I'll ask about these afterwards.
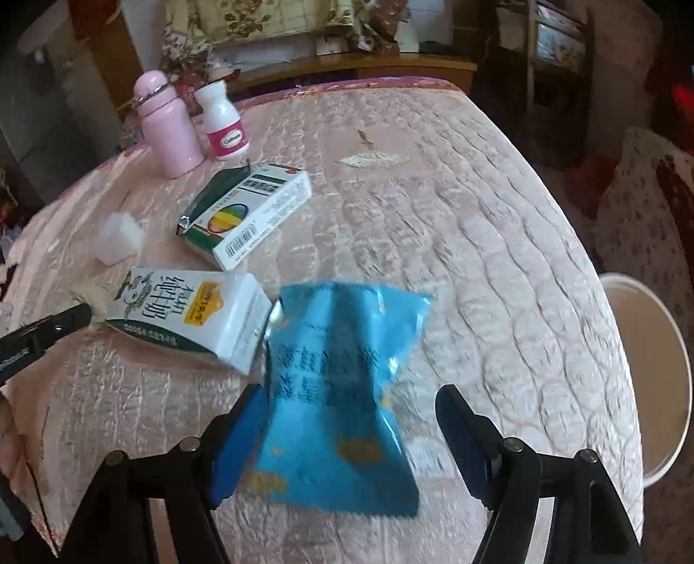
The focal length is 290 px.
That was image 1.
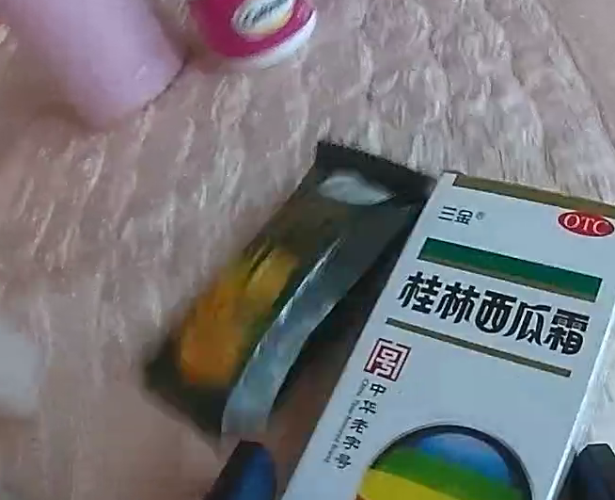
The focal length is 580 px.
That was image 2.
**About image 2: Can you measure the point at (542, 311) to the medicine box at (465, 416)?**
26 millimetres.

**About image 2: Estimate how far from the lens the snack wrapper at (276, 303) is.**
143 millimetres.

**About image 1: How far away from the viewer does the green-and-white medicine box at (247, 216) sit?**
192 millimetres.

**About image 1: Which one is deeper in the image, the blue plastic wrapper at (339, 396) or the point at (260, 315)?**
The point at (260, 315).

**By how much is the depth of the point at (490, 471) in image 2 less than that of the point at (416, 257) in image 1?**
91 millimetres.

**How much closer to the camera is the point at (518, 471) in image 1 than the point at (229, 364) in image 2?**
90 millimetres.

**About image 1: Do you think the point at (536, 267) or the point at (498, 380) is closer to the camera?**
The point at (498, 380).

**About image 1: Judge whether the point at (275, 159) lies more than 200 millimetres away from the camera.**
Yes.

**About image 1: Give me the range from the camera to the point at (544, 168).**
991 millimetres.

